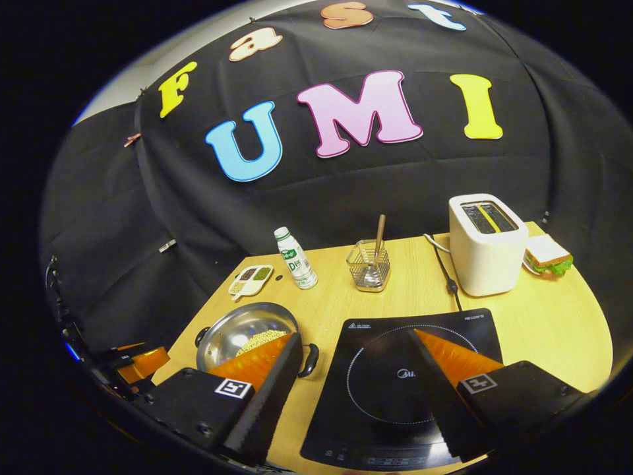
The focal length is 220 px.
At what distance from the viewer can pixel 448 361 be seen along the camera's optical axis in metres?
0.081

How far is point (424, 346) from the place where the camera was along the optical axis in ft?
0.347

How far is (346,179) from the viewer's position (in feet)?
2.333

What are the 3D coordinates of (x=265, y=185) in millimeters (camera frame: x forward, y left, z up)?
(796, 206, 229)

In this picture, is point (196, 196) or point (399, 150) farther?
point (196, 196)

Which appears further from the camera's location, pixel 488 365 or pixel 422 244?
pixel 422 244

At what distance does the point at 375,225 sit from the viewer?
30.49 inches

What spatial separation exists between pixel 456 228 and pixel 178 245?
113.1cm

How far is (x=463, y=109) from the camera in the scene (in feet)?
1.452

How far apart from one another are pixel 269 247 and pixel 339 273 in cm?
44.1

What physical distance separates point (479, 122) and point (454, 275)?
0.590 metres

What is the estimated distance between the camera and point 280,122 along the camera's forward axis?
64.5 centimetres

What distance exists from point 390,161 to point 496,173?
1.328 feet

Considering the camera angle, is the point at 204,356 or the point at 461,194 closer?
the point at 204,356

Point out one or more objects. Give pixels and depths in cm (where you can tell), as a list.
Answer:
- toaster (487, 243): 26.0 cm
- sandwich (548, 255)
- pot (238, 330): 46.0 cm
- cooktop (390, 382): 21.7 cm

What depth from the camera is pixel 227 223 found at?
88.4 centimetres

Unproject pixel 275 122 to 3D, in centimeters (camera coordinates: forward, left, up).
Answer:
(64.9, 16.7, 46.6)

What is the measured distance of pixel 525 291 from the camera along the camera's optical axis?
257mm
